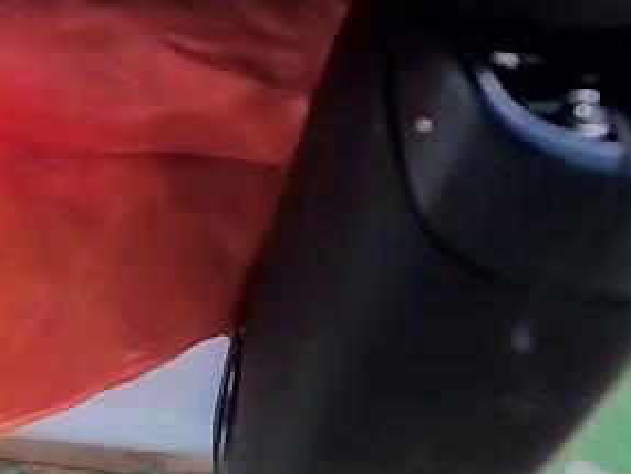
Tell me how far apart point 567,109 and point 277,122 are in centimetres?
2.9

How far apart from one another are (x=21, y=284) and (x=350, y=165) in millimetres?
41

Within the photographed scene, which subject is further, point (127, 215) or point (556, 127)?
point (127, 215)

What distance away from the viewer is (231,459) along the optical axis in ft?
0.290

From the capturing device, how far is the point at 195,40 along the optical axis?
0.070m

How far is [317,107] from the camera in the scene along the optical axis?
0.066m

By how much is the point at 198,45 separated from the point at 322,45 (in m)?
0.013

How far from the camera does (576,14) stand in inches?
2.24

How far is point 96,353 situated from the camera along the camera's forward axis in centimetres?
7.9

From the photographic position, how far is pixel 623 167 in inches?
2.16

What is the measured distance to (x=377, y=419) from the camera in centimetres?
7.3

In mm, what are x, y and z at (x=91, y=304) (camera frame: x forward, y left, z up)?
(77, 26, -8)

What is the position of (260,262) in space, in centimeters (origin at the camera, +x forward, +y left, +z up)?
(7.9, 0.7, -0.3)

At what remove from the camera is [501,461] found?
3.00 inches

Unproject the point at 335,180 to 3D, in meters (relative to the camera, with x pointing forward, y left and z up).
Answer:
(0.064, -0.002, 0.005)

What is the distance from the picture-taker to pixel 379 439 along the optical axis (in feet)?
0.247

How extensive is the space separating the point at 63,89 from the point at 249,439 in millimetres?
48

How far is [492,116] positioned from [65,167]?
0.158ft

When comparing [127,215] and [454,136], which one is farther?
[127,215]
